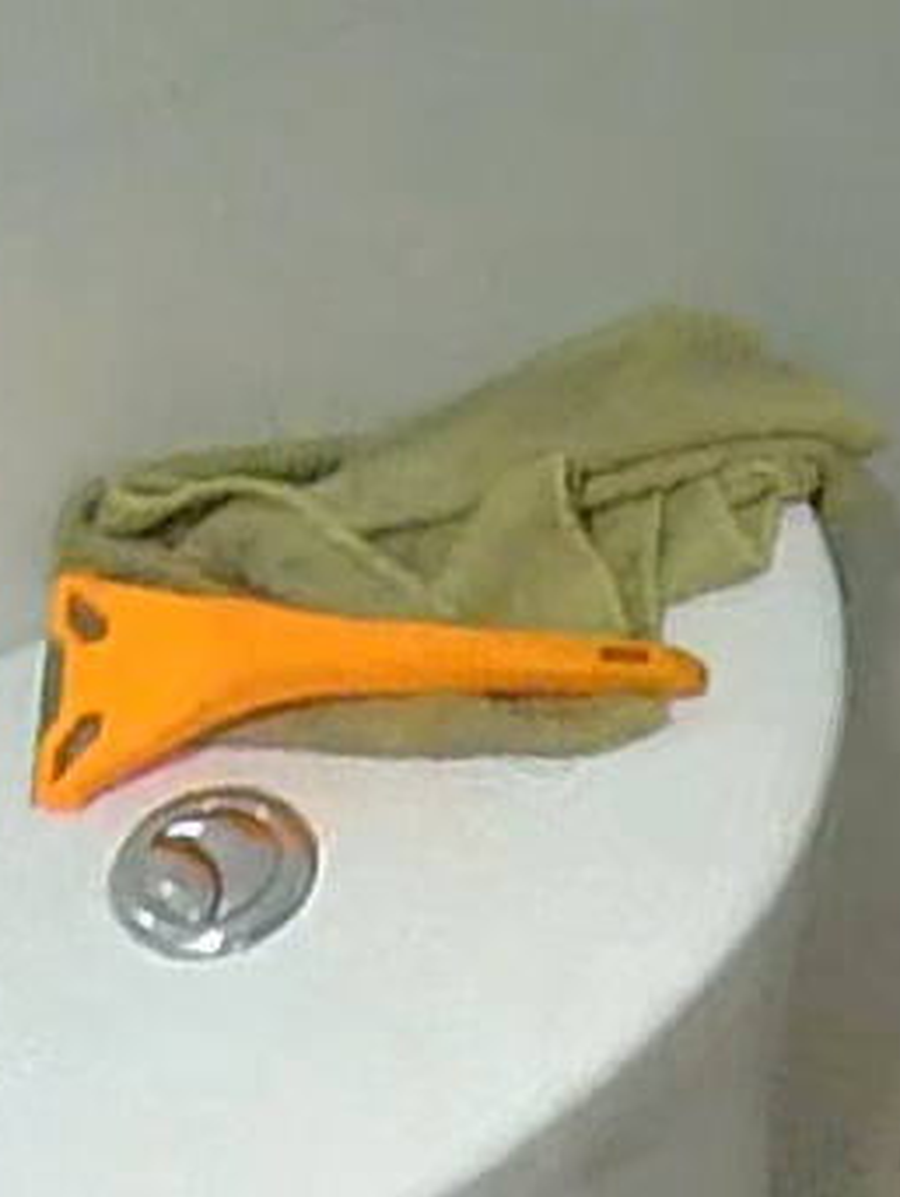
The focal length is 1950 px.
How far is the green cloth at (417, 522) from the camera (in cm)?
50.9
